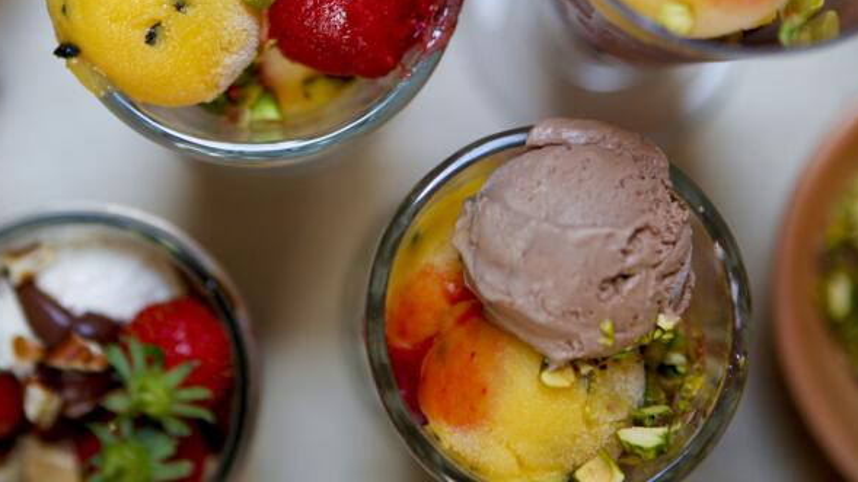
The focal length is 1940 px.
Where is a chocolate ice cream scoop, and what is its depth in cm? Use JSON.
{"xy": [577, 242], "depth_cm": 40.5}
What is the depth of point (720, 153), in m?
0.520
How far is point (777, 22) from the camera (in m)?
0.428
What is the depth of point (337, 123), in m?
0.434
